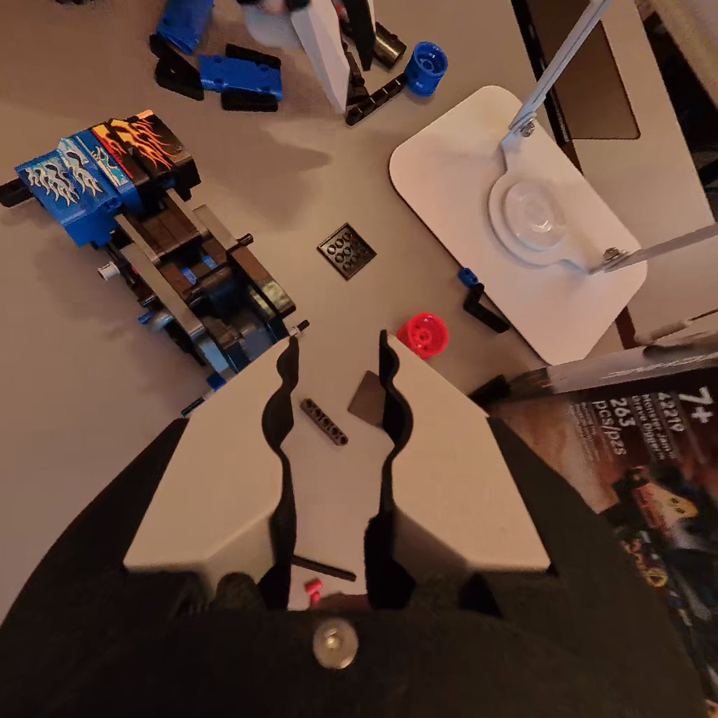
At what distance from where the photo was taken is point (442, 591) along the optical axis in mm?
57

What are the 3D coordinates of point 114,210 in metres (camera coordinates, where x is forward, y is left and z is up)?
(0.185, 0.119, 0.071)

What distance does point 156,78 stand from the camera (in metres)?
0.262

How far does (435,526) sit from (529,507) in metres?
0.019

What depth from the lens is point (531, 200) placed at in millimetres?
337

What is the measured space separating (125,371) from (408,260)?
21.0 centimetres

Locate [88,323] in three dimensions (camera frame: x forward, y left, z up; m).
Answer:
(0.221, 0.160, 0.020)

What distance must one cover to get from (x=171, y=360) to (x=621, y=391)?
0.239 m

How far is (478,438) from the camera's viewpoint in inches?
3.46

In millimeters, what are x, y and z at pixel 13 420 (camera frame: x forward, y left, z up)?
(198, 188, -34)

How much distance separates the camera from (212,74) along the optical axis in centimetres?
27.3

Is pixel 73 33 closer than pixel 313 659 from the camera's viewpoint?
No

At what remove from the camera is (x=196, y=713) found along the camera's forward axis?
4.0cm

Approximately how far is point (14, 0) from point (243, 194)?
0.604 ft

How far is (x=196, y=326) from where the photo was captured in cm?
17.6

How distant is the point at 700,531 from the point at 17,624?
0.734ft

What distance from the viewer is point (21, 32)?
24.5 cm

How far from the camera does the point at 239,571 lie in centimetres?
6.4

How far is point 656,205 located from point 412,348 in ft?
1.073
